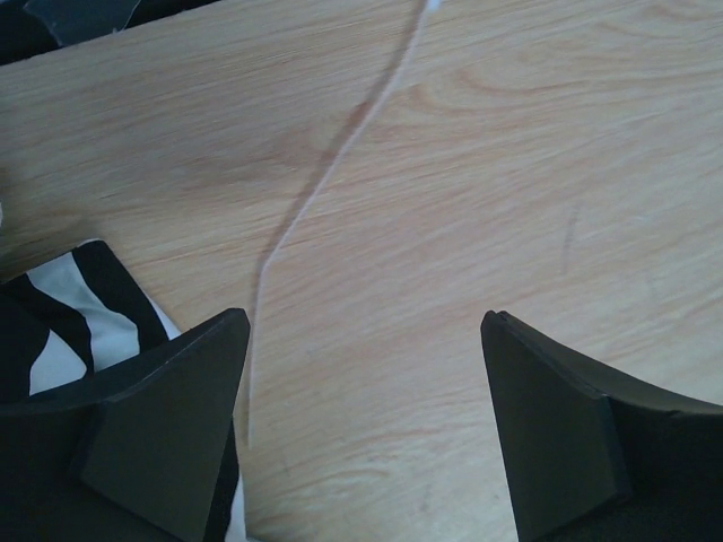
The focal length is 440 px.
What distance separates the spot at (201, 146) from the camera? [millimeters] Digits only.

203

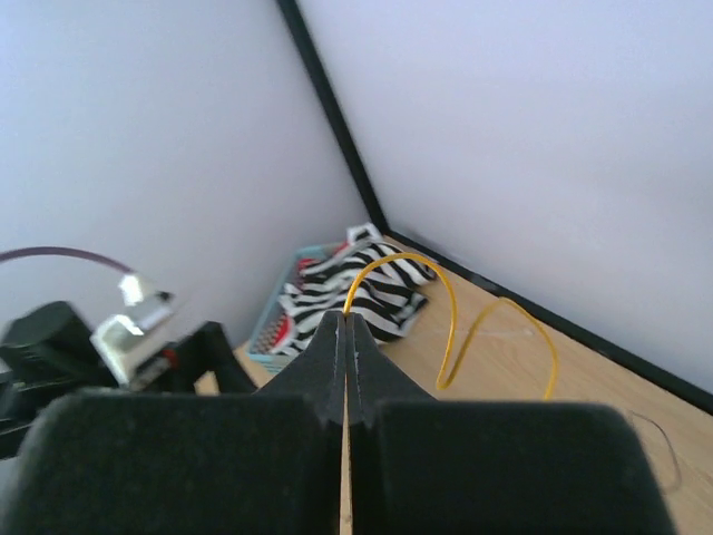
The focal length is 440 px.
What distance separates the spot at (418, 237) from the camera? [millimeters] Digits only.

1016

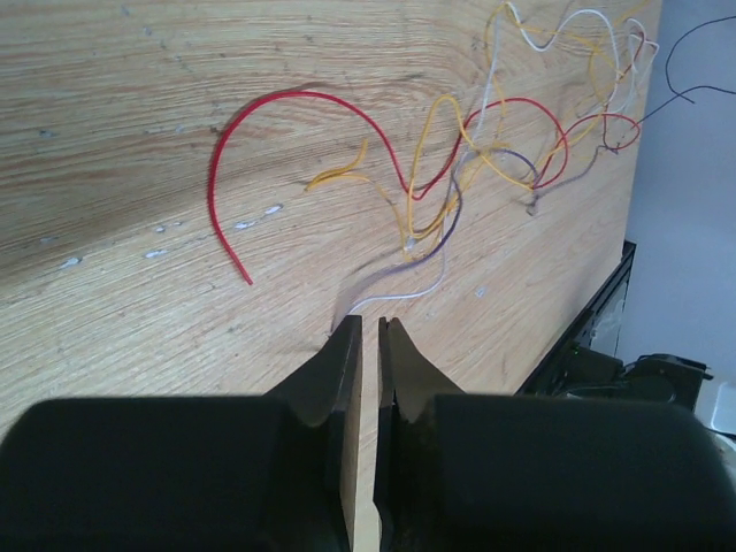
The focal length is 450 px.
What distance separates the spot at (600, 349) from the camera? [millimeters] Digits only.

738

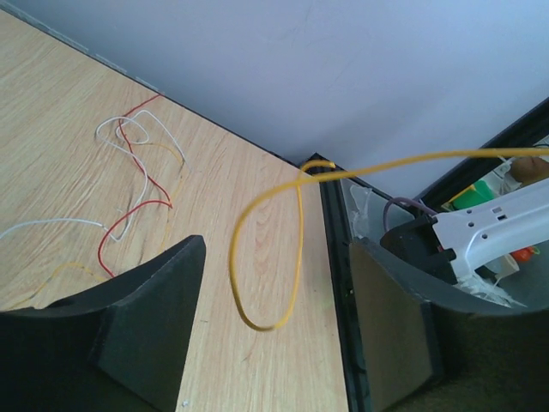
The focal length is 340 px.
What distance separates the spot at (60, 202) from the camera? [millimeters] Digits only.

318

